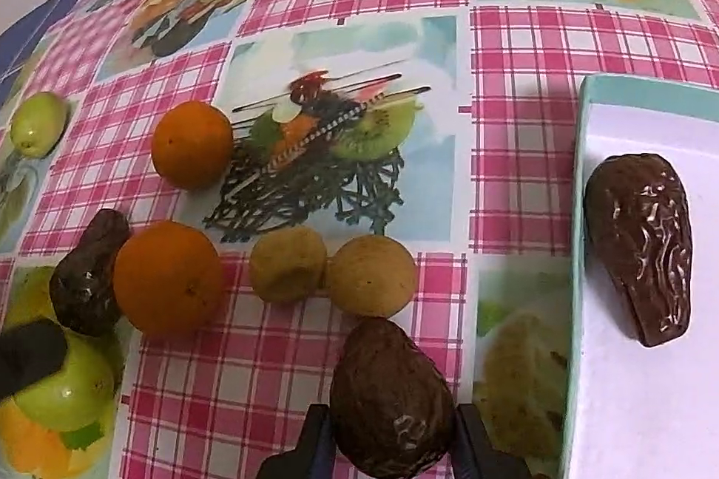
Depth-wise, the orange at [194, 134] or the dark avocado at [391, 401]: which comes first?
the dark avocado
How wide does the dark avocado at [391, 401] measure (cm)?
roughly 3.7 cm
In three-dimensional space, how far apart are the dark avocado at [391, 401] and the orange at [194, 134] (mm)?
roughly 128 mm
